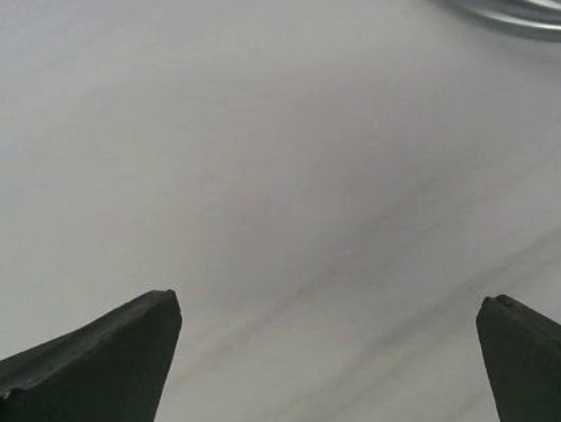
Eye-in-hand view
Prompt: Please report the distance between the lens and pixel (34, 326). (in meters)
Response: 0.261 m

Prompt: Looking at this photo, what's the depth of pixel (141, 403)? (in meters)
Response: 0.124 m

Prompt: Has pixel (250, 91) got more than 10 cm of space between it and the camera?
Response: Yep

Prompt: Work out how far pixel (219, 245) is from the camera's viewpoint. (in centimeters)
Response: 26.4 cm

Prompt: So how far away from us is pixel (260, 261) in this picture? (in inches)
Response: 10.2 in

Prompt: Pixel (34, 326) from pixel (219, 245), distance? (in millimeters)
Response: 95 mm

